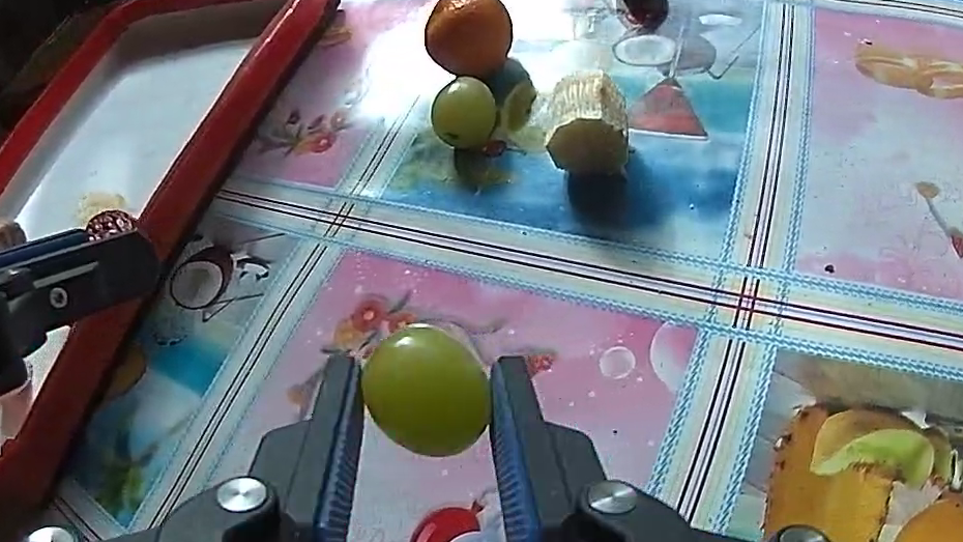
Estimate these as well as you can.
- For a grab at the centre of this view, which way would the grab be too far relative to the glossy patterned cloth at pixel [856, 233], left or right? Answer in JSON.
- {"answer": "left"}
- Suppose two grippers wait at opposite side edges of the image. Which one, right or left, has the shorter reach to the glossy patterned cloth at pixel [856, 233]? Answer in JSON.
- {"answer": "right"}
